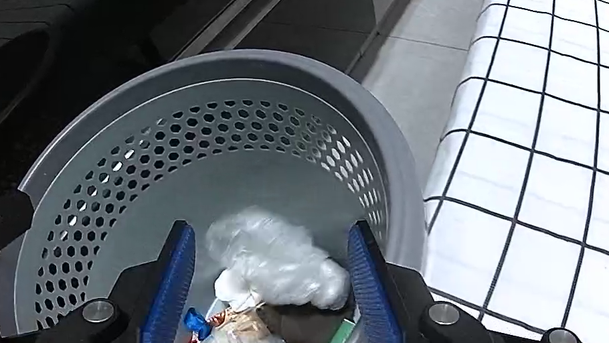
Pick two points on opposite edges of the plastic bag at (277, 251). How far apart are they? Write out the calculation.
Real span ≈ 8.6 cm
Edges: (276, 304), (278, 216)
Span in the image = √((278 − 276)² + (304 − 216)²) = 88 px
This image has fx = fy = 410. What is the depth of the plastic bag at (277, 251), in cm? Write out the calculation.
Depth = focal length × real span / span in the image = 410 × 8.6 / 88 = 40.1 cm
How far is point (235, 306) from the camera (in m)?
0.398
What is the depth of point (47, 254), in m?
0.261
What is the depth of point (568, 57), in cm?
22.3
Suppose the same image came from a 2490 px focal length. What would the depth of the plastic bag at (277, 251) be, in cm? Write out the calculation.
Depth = focal length × real span / span in the image = 2490 × 8.6 / 88 = 243.3 cm
